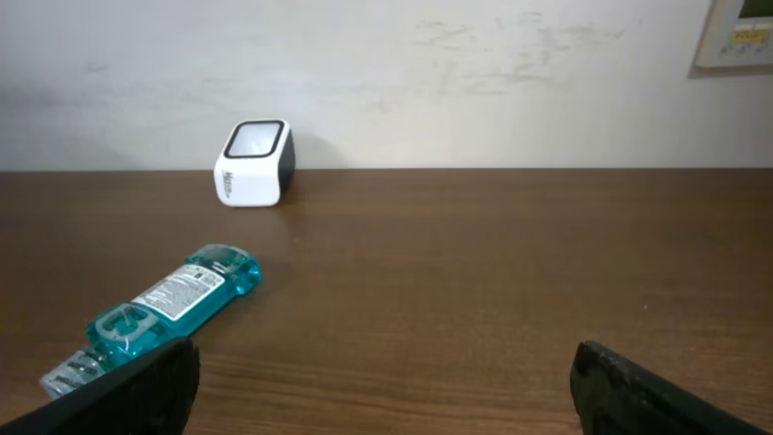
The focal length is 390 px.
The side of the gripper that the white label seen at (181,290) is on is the left.
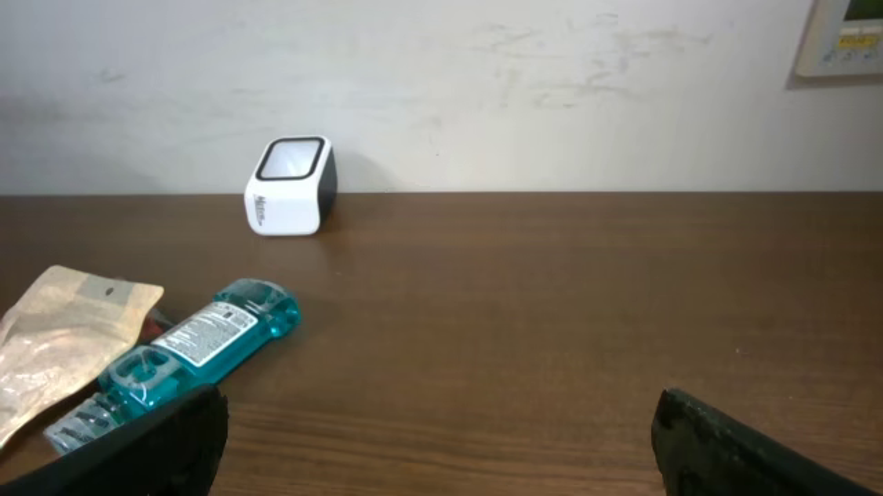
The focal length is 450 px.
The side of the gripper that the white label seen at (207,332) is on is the left.
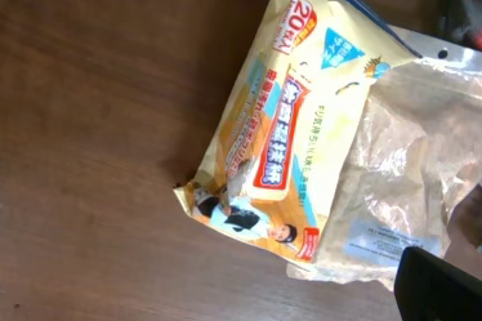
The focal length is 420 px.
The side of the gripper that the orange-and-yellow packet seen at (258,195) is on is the right.
